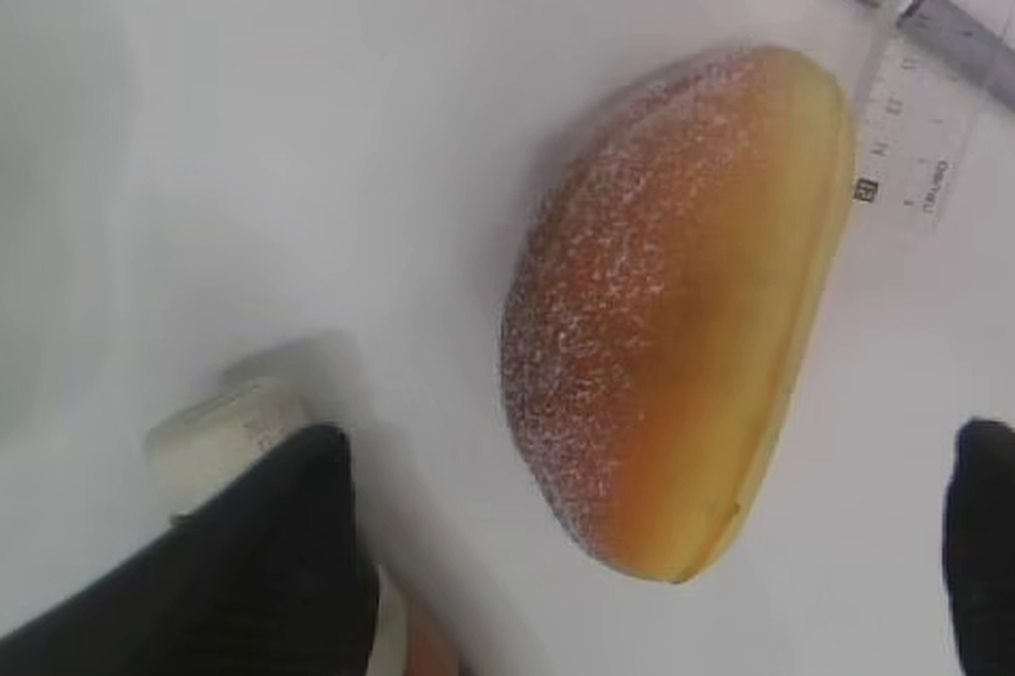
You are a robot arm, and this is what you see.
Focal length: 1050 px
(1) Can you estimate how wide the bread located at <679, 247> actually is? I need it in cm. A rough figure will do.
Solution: 6 cm
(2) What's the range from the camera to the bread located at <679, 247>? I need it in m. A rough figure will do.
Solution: 0.20 m
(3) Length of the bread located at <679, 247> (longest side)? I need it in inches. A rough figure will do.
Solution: 4 in
